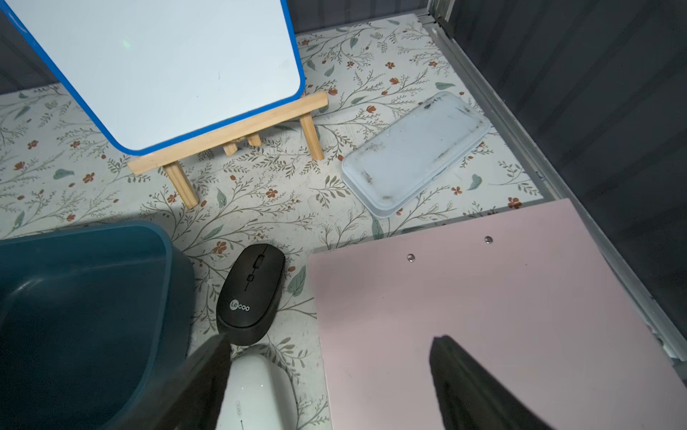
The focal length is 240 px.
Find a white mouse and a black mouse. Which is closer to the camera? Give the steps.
White mouse: pixel (258, 404), depth ~ 20.2 cm
Black mouse: pixel (251, 288), depth ~ 24.6 cm
Depths: 20.2 < 24.6
Closer: white mouse
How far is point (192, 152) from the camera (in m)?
0.262
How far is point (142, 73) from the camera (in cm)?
21.8
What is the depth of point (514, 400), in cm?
6.2
